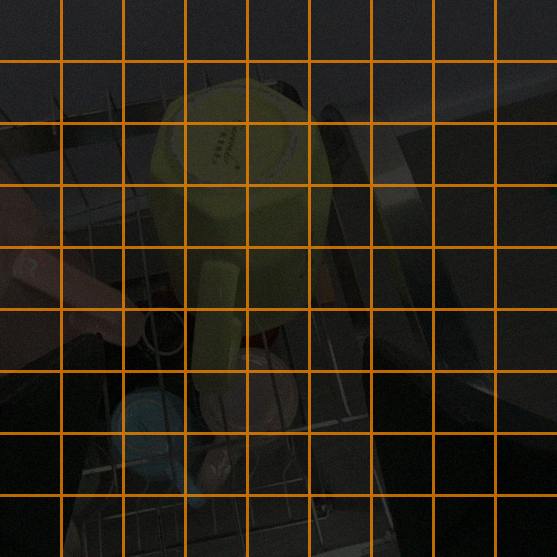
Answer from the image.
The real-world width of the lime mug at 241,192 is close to 7 cm.
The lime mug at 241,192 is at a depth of 17 cm.
